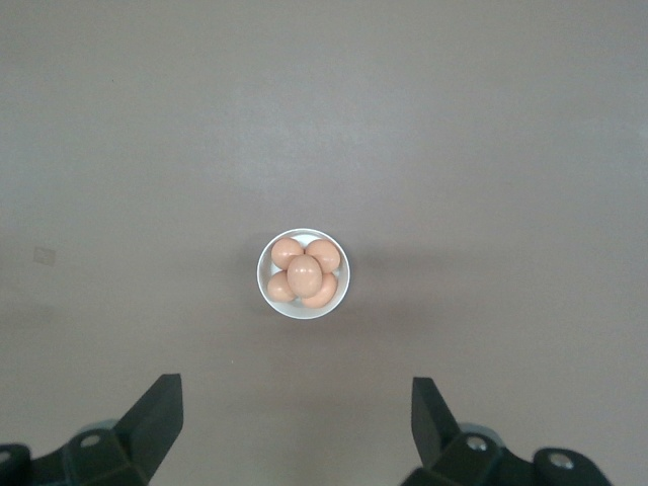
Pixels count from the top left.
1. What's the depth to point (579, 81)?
Approx. 51.5 cm
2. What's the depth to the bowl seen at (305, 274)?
Approx. 48.3 cm
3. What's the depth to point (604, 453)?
Approx. 58.9 cm
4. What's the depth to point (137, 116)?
Approx. 52.1 cm
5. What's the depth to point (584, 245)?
Approx. 54.6 cm
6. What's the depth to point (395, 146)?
Approx. 52.7 cm
